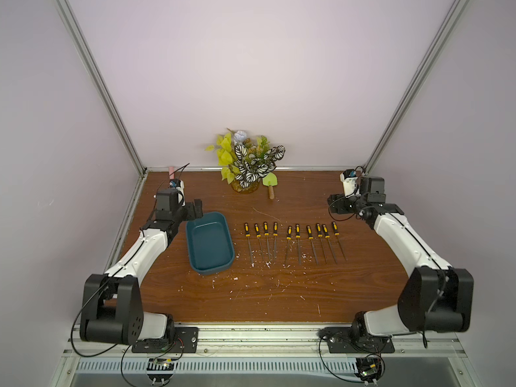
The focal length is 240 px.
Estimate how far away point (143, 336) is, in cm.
54.1
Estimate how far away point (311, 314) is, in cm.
80.5
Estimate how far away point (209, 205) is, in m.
1.103
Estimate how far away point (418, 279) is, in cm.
43.2
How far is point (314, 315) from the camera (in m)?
0.801
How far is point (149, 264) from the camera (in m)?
0.543
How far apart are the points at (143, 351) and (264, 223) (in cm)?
60.9
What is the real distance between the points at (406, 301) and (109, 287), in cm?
58.0
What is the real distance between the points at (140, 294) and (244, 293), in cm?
46.9
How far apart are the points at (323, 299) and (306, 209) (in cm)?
39.5
